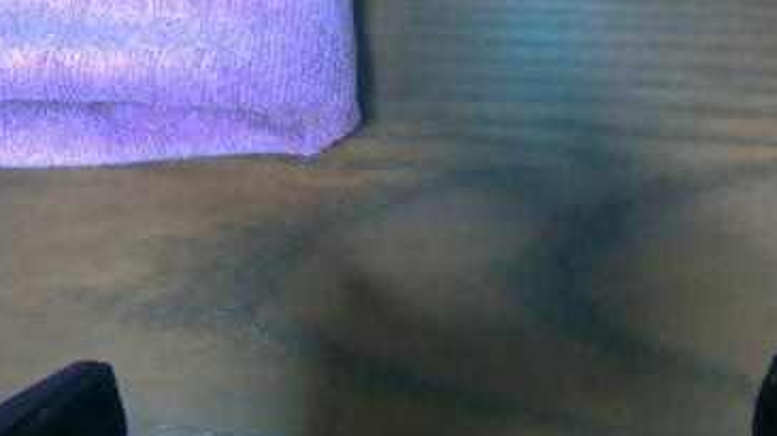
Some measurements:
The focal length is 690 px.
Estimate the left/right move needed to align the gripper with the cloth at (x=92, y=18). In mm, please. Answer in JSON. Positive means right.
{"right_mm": -98}
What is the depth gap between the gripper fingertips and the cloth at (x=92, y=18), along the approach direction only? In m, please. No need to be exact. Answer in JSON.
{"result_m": 0.13}
